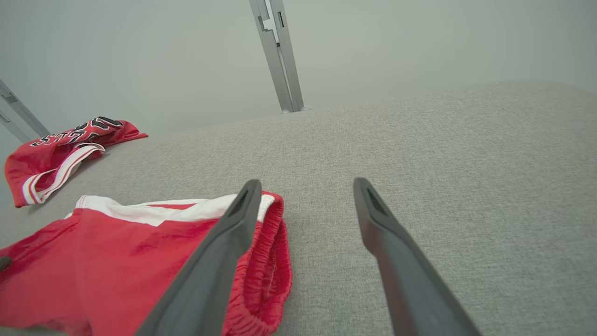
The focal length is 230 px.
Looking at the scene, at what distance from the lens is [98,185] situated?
356 millimetres

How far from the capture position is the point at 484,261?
6.49 inches

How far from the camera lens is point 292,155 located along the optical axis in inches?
11.92

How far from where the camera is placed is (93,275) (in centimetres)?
19.3

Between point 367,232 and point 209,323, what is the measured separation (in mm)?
59

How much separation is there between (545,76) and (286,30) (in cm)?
71.5

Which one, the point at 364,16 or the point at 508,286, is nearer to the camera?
the point at 508,286

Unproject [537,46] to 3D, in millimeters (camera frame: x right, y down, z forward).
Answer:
(609, -304, 553)

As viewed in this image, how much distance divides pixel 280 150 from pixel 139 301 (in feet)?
0.71

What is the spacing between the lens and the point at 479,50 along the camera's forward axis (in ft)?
1.89

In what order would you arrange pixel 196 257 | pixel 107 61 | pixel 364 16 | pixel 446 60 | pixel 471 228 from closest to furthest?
pixel 196 257
pixel 471 228
pixel 364 16
pixel 446 60
pixel 107 61

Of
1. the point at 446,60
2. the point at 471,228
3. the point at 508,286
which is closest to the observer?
the point at 508,286

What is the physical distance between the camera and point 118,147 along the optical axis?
1.599 feet

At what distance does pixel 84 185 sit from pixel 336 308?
0.44 meters

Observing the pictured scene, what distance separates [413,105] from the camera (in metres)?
0.36

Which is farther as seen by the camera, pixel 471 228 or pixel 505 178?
pixel 505 178

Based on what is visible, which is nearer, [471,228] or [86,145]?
[471,228]

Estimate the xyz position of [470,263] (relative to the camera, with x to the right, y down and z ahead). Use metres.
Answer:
(0.127, 0.072, 0.166)

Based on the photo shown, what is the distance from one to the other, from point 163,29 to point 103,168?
0.43 m

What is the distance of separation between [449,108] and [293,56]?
1.443ft

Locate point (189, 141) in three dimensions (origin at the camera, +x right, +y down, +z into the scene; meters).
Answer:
(-0.198, -0.045, 0.415)

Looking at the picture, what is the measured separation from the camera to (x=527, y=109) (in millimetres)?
292

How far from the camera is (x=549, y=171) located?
0.21 m
